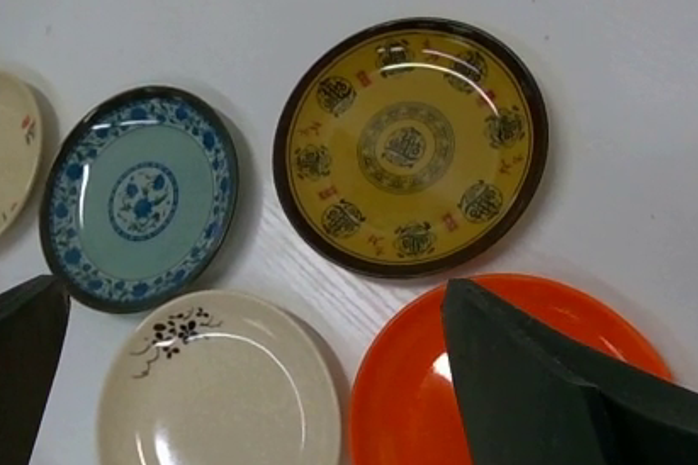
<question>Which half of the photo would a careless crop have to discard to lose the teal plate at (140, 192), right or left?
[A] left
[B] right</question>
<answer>[A] left</answer>
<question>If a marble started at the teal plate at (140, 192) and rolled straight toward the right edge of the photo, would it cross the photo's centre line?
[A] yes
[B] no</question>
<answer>[A] yes</answer>
